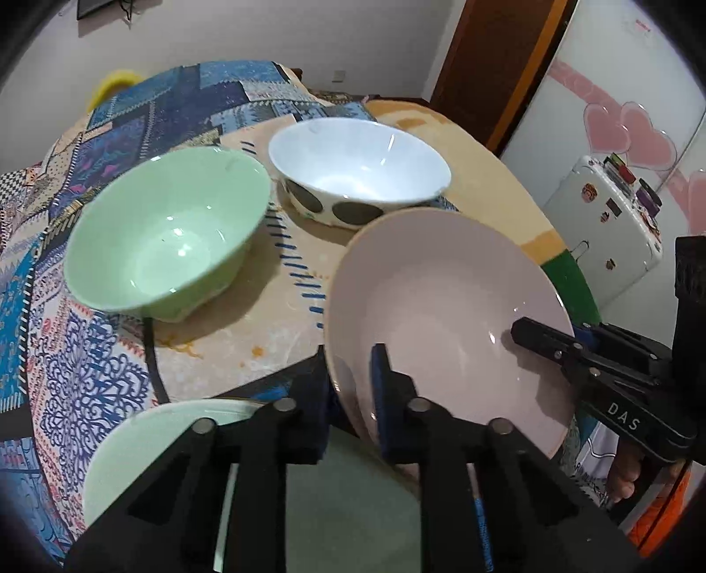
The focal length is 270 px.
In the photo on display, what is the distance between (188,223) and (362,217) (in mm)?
124

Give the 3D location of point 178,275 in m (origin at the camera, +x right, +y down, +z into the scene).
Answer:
(-0.113, -0.006, 0.148)

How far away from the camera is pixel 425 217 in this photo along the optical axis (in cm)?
14.7

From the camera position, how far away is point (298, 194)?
169 mm

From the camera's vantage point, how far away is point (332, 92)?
1.160 m

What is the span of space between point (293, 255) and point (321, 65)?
1.617m

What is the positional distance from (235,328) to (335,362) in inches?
2.69

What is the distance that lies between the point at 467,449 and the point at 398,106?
1.155 ft

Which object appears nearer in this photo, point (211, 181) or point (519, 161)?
point (211, 181)

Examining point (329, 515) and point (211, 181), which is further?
point (211, 181)

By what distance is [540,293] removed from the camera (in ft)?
0.480

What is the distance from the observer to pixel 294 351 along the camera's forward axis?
0.132 meters

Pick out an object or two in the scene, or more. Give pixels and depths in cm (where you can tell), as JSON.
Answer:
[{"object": "pale green plate", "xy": [132, 452]}, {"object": "patchwork cloth", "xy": [88, 353]}, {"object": "green bowl", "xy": [168, 234], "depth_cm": 16.0}, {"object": "pink plate", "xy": [446, 322], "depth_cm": 16.4}, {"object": "white cabinet", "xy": [605, 229]}]

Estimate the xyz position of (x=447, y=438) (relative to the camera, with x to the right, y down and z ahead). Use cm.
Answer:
(2.5, 4.1, 6.0)

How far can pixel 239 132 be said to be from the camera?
218mm

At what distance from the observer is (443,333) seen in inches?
6.35

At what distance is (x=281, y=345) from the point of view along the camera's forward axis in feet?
0.435

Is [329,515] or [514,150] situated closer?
[329,515]
